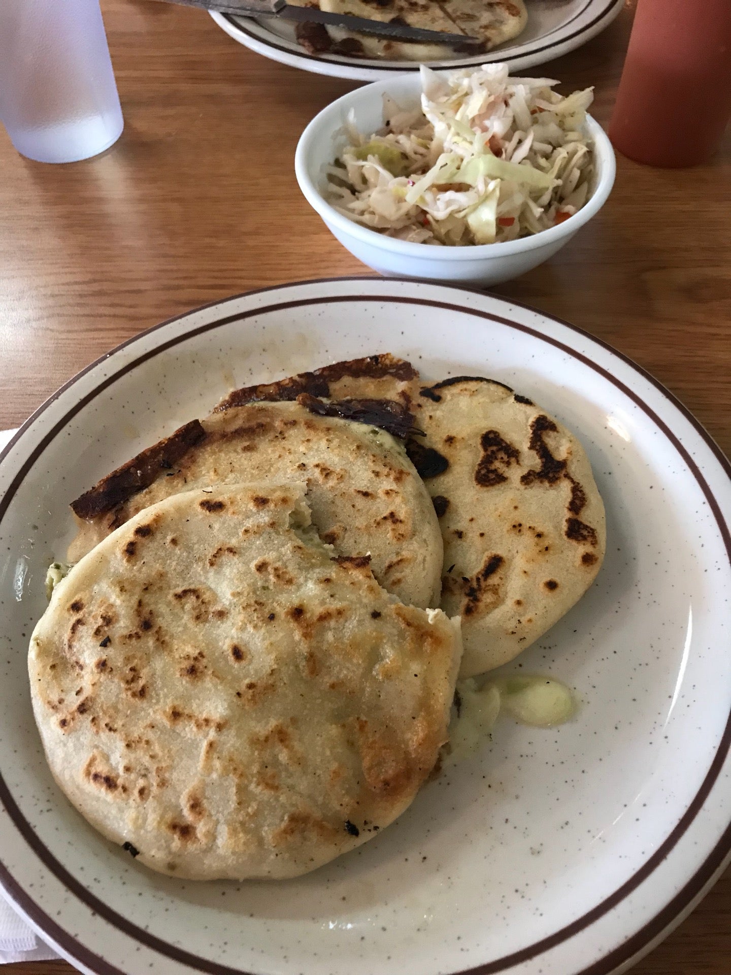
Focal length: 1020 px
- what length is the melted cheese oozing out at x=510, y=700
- around 0.039 metres
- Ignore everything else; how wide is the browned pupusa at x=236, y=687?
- around 0.119 metres
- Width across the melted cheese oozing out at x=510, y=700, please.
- around 0.016 metres
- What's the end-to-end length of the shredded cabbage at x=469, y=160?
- around 0.110 metres
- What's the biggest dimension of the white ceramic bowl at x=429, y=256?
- around 0.111 metres
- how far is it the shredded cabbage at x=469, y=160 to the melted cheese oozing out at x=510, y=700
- around 0.221 metres
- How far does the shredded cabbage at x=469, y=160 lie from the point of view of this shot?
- around 0.415 metres
